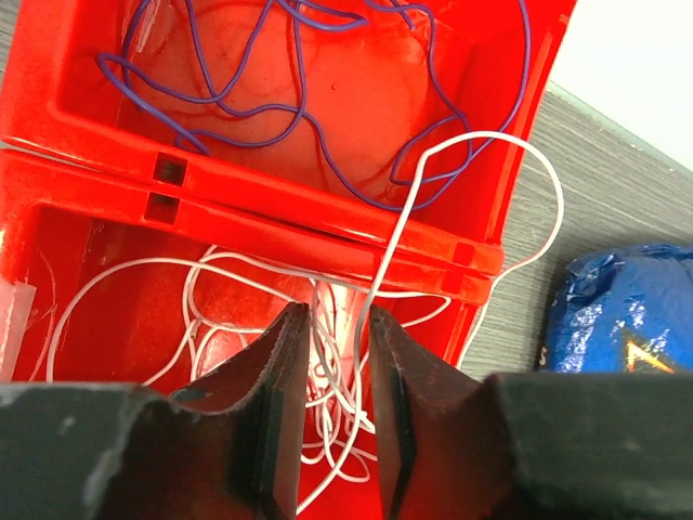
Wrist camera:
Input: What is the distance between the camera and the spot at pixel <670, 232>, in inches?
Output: 11.7 in
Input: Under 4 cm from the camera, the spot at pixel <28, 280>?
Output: no
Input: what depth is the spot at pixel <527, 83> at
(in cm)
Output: 17.8 cm
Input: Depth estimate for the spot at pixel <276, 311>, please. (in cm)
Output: 19.7 cm
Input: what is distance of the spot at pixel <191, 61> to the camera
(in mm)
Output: 165 mm
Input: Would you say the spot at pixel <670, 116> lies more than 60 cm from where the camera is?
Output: no
